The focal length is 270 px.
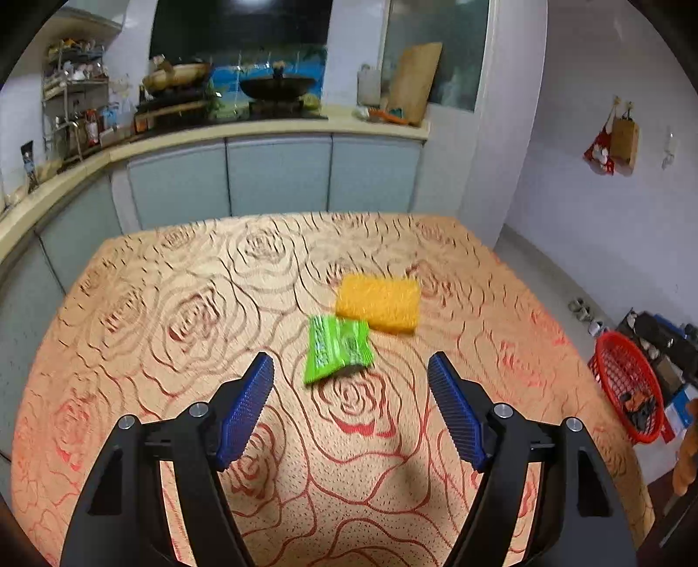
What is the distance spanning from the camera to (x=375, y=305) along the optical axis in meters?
0.242

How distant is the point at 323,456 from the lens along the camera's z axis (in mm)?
153

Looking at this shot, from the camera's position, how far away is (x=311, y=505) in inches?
4.94

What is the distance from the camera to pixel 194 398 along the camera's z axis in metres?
0.169

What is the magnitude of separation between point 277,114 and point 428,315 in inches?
39.60

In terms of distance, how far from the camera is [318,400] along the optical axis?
186 mm

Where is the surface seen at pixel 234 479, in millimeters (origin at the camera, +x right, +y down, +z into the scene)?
(-74, 122, 130)

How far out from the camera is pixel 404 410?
0.186 metres

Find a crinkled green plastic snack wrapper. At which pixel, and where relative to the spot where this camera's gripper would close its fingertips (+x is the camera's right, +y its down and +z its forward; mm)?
[337, 348], offset (-8, 7, 61)

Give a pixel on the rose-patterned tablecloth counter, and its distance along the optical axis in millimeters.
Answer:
[175,305], 237 millimeters

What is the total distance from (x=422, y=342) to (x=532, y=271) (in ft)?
6.459

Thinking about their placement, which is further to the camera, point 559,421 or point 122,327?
point 122,327

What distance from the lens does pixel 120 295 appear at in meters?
0.233

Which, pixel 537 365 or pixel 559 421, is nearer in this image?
pixel 559 421

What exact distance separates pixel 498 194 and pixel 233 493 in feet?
3.712

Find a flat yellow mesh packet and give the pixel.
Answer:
(378, 302)

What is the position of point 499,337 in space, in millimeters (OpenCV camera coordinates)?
(160, 50, 250)

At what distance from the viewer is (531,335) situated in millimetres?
255

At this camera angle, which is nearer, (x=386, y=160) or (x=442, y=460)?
(x=442, y=460)

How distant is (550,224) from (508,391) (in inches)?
85.22
